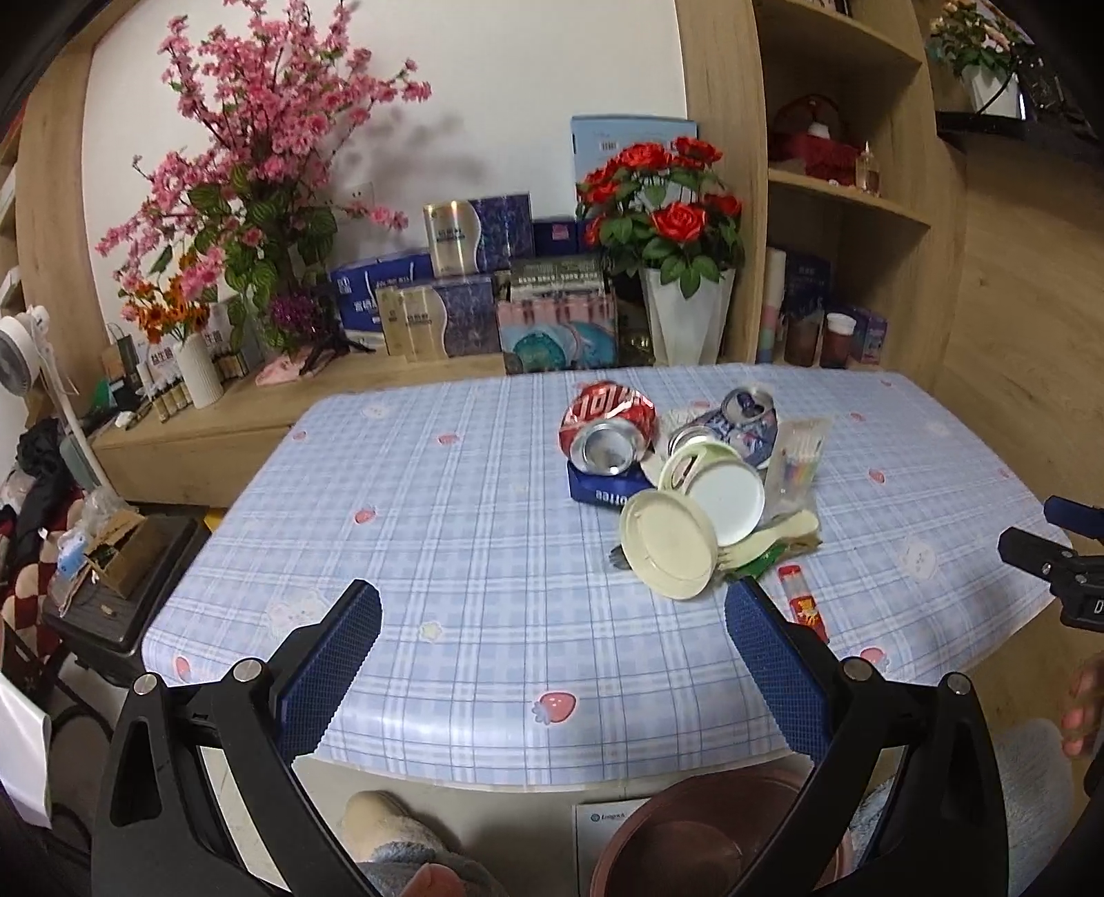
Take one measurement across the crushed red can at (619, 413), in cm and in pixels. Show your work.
Real size ≈ 9.8 cm
Endpoints: (561, 422), (655, 408)
Size in the image = sqrt((655 - 561)^2 + (422 - 408)^2) = 95 px
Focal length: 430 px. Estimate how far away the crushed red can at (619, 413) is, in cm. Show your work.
Depth = focal length * real size / size in the image = 430 * 9.8 / 95 = 44.4 cm
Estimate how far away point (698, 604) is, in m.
0.32
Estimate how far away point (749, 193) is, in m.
0.54
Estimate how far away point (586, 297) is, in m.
0.65
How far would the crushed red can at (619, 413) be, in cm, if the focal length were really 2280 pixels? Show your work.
Depth = focal length * real size / size in the image = 2280 * 9.8 / 95 = 235.2 cm
